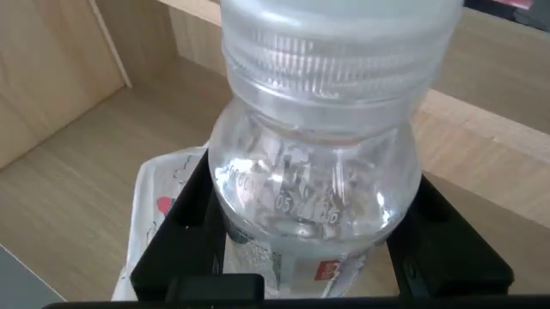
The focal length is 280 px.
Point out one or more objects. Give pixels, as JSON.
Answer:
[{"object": "bottle", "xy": [318, 172]}]

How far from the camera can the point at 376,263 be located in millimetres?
385

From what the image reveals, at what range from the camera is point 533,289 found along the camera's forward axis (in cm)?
37.7

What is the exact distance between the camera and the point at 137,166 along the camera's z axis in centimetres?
43.6
